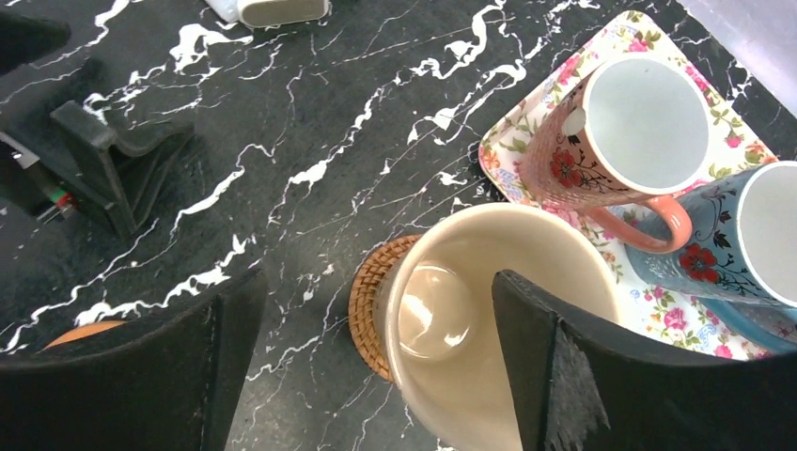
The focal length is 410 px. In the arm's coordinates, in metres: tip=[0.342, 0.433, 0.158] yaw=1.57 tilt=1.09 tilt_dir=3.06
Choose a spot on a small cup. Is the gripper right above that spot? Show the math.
Small cup: pixel (618, 146)
Spot straight below the gripper: (356, 295)
Offset right in the picture ≈ 0.167 m
Offset up in the picture ≈ 0.093 m
Picture right, in the arm's axes = (cos(yaw), sin(yaw)) = (cos(1.57), sin(1.57)) = (0.001, 1.000)
Picture up, in the arm's axes = (-sin(yaw), cos(yaw)) = (-1.000, 0.001)
Move = offset right × picture right + offset up × picture up = 0.167 × (0.001, 1.000) + 0.093 × (-1.000, 0.001) = (-0.093, 0.167) m
Target = tip + move = (0.342, 0.433) + (-0.093, 0.167) = (0.249, 0.600) m
Length of the move = √((-0.093)² + 0.167²) = 0.191 m
Lined up (within 0.02 m)? 0.191 ≥ 0.02, so no
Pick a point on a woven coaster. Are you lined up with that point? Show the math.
Woven coaster: pixel (380, 260)
Spot straight below the gripper: (356, 295)
Offset right in the picture ≈ 0.016 m
Offset up in the picture ≈ 0.023 m
Picture right, in the arm's axes = (cos(yaw), sin(yaw)) = (cos(1.57), sin(1.57)) = (0.001, 1.000)
Picture up, in the arm's axes = (-sin(yaw), cos(yaw)) = (-1.000, 0.001)
Move = offset right × picture right + offset up × picture up = 0.016 × (0.001, 1.000) + 0.023 × (-1.000, 0.001) = (-0.023, 0.016) m
Target = tip + move = (0.342, 0.433) + (-0.023, 0.016) = (0.319, 0.449) m
Length of the move = √((-0.023)² + 0.016²) = 0.028 m
Lined up (within 0.02 m)? 0.028 ≥ 0.02, so no
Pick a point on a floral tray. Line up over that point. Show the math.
Floral tray: pixel (676, 321)
Spot straight below the gripper: (356, 295)
Offset right in the picture ≈ 0.252 m
Offset up in the picture ≈ -0.022 m
Picture right, in the arm's axes = (cos(yaw), sin(yaw)) = (cos(1.57), sin(1.57)) = (0.001, 1.000)
Picture up, in the arm's axes = (-sin(yaw), cos(yaw)) = (-1.000, 0.001)
Move = offset right × picture right + offset up × picture up = 0.252 × (0.001, 1.000) + (-0.022) × (-1.000, 0.001) = (0.022, 0.252) m
Target = tip + move = (0.342, 0.433) + (0.022, 0.252) = (0.364, 0.685) m
Length of the move = √(0.022² + 0.252²) = 0.253 m
Already lined up (within 0.02 m)? 0.253 ≥ 0.02, so no
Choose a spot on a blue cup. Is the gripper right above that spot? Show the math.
Blue cup: pixel (734, 263)
Spot straight below the gripper: (356, 295)
Offset right in the picture ≈ 0.200 m
Offset up in the picture ≈ 0.011 m
Picture right, in the arm's axes = (cos(yaw), sin(yaw)) = (cos(1.57), sin(1.57)) = (0.001, 1.000)
Picture up, in the arm's axes = (-sin(yaw), cos(yaw)) = (-1.000, 0.001)
Move = offset right × picture right + offset up × picture up = 0.200 × (0.001, 1.000) + 0.011 × (-1.000, 0.001) = (-0.011, 0.200) m
Target = tip + move = (0.342, 0.433) + (-0.011, 0.200) = (0.331, 0.633) m
Length of the move = √((-0.011)² + 0.200²) = 0.200 m
Lined up (within 0.02 m)? 0.200 ≥ 0.02, so no
